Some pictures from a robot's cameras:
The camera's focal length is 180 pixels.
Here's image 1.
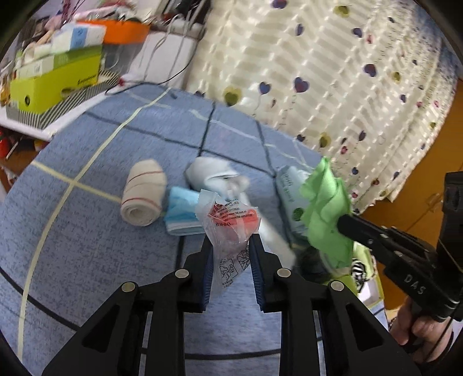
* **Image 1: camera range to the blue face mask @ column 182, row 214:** 0.192 m.
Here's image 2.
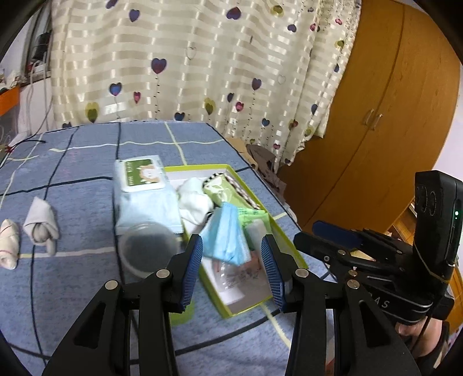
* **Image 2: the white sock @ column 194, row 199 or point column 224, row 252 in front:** Point column 224, row 252.
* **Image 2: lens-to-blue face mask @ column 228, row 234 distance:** 0.217 m.
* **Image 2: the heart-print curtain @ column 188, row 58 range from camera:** 0.476 m.
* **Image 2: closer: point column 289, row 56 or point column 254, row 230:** Point column 254, row 230.
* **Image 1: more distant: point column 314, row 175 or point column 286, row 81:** Point column 286, row 81.
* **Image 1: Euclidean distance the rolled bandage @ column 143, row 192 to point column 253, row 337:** 0.197 m.
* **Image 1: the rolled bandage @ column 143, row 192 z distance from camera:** 0.167 m.
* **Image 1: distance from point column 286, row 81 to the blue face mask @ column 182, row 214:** 0.632 m.
